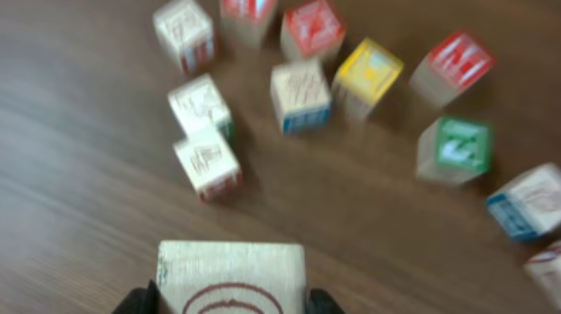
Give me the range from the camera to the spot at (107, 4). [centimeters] 32.6
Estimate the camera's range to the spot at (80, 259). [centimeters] 27.6
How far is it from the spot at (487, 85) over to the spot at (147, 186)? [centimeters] 23.7
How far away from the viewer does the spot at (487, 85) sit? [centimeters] 32.5
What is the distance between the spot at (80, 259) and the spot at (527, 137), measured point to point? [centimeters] 29.6
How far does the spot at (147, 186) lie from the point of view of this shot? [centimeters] 29.1
